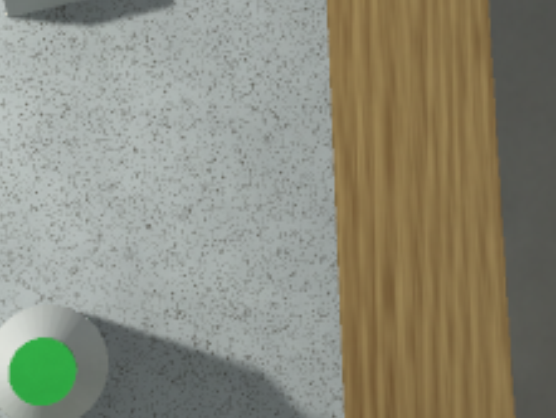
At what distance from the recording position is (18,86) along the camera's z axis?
52.8cm

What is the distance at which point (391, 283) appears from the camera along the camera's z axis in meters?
0.567

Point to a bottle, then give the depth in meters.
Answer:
(46,366), 0.374 meters

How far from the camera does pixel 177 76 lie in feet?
1.811

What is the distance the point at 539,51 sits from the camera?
3.096ft

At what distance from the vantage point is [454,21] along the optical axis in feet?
1.973

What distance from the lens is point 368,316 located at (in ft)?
1.840

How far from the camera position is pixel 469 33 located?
603 mm
